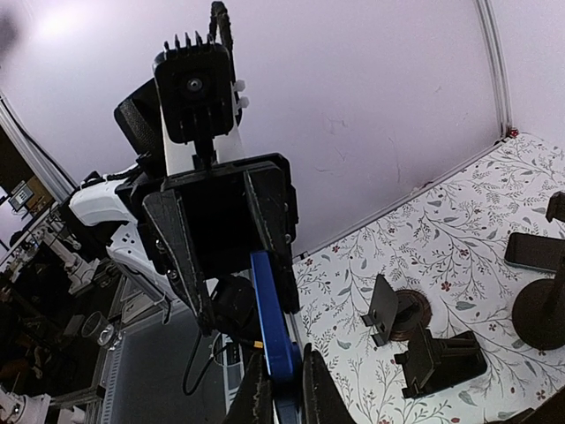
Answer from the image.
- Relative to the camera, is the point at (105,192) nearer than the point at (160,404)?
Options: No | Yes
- Yes
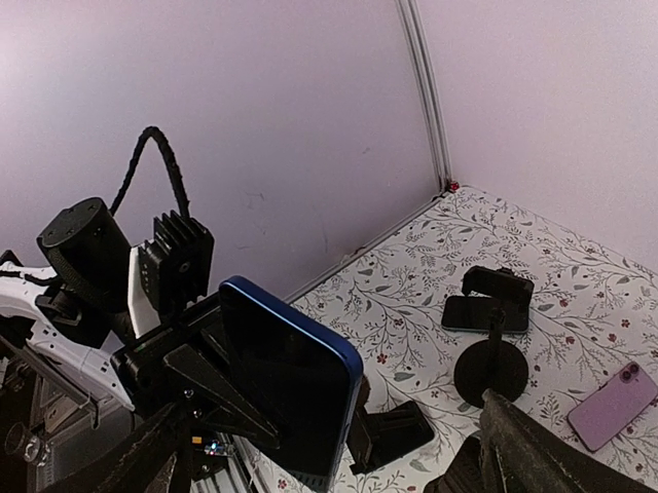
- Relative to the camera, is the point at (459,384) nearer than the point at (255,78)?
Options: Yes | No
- Yes
